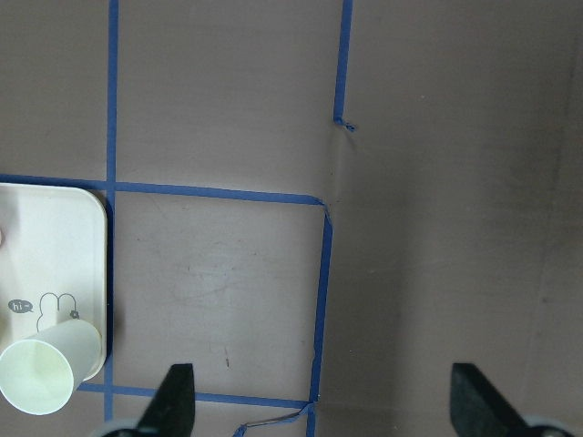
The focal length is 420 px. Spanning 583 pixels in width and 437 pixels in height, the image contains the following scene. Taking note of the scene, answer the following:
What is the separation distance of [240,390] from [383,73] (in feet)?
1.270

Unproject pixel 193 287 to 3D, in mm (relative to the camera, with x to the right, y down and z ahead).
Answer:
(-113, 76, 477)

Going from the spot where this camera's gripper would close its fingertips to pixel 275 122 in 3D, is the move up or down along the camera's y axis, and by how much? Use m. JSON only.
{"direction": "up", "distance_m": 0.161}

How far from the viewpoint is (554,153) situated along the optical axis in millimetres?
446

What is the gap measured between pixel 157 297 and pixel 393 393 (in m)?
0.293

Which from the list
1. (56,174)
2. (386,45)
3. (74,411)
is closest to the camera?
(386,45)

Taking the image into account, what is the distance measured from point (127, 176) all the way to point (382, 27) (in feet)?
1.022

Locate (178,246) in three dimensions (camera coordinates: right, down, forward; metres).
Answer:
(-0.129, 0.029, 0.470)

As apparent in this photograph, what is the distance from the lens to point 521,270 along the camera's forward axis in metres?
0.464

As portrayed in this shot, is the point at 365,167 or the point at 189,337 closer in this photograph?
the point at 365,167

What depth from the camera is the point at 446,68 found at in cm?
43.6

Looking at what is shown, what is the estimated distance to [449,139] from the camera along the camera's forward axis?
1.464 ft

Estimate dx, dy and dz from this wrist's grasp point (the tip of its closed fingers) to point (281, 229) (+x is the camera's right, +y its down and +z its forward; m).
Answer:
(-0.026, -0.047, 0.304)

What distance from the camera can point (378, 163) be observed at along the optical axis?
0.451m

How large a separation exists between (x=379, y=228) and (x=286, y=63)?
202 millimetres

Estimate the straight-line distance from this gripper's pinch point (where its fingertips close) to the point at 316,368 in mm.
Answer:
345

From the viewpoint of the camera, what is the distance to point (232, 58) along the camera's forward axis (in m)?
0.440

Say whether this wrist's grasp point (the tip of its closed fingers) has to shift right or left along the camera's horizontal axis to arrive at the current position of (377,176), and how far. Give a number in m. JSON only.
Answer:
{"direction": "right", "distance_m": 0.077}

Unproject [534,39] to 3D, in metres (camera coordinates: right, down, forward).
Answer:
(0.246, -0.185, 0.430)

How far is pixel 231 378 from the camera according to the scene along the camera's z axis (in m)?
0.490

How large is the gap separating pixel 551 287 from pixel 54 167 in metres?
0.563

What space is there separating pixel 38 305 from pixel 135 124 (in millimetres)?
238

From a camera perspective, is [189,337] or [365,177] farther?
[189,337]

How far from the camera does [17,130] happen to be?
45.7 cm

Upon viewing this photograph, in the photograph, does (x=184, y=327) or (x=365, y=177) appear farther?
(x=184, y=327)

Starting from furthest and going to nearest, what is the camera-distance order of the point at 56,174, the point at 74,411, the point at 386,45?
the point at 74,411 > the point at 56,174 > the point at 386,45

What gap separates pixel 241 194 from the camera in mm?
460
